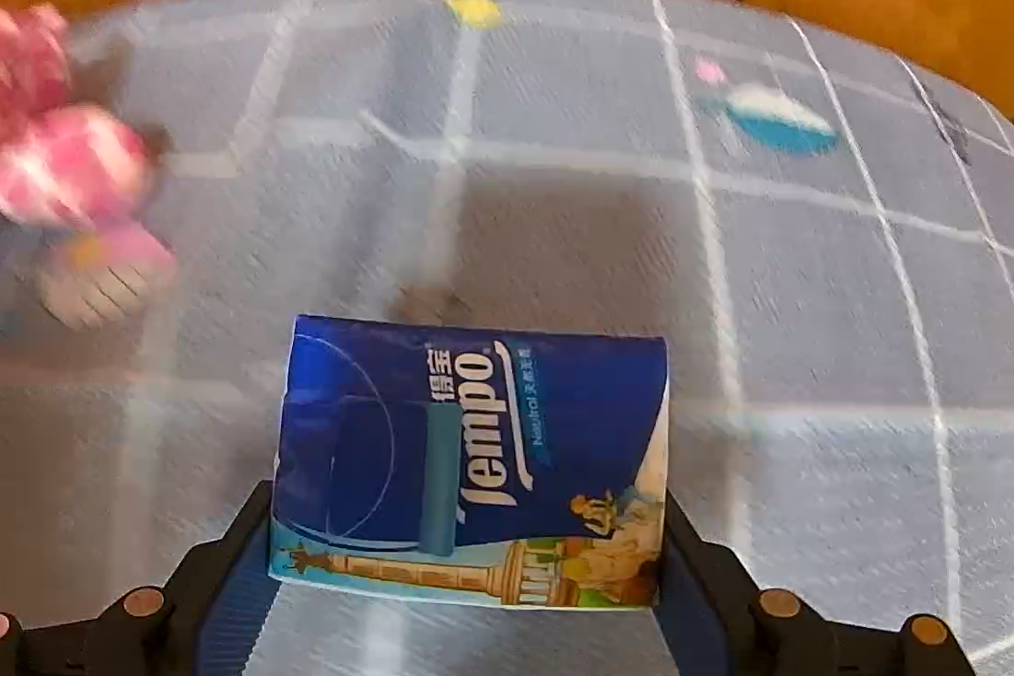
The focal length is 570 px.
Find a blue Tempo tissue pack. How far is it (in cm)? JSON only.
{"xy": [479, 466], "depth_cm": 9.8}
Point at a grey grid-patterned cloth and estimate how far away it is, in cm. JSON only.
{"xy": [863, 271], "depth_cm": 22.1}
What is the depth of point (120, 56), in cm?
27.0
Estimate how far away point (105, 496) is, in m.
0.163
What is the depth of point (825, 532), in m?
0.167
